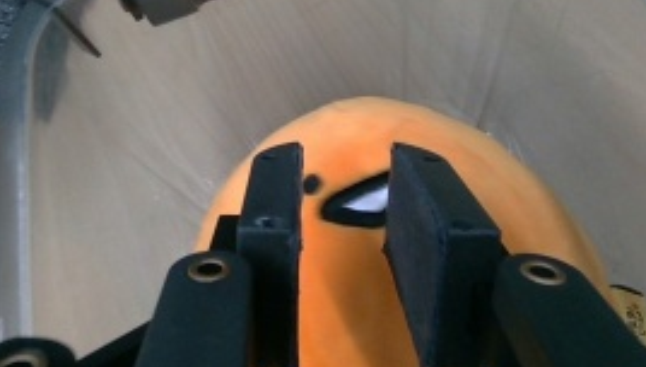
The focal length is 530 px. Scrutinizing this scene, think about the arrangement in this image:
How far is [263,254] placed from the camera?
0.245ft

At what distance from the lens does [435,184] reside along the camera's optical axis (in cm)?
8.9

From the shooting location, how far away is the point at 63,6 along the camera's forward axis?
14.4cm

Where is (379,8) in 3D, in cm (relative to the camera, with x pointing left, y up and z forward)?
(-3.1, 9.6, 28.3)

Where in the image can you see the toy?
(509, 184)

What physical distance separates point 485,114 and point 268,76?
11.2 cm

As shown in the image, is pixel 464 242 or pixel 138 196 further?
pixel 138 196

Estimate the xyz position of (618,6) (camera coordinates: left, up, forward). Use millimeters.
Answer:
(-147, 88, 262)

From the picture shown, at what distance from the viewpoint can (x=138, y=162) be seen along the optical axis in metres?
0.271

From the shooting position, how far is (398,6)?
0.923ft

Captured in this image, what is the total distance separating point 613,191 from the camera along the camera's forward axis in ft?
0.758

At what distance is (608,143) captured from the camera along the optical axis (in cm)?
23.9

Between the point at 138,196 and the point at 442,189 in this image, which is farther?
the point at 138,196

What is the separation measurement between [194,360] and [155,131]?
23.9 centimetres

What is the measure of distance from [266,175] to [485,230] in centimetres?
3.6

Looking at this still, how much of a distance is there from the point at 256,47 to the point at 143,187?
3.84 inches

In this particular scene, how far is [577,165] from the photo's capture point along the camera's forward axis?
237 mm

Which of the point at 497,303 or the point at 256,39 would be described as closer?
the point at 497,303
